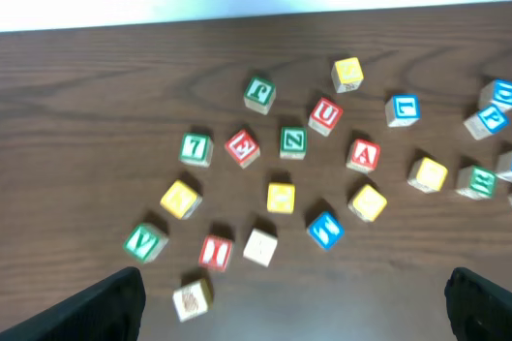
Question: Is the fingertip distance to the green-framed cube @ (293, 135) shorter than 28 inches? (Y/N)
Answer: Y.

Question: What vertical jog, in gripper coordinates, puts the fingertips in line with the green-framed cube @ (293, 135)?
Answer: Down: 1.9 inches.

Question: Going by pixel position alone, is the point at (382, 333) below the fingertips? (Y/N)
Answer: Y.

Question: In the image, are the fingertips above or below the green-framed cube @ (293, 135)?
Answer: Below.

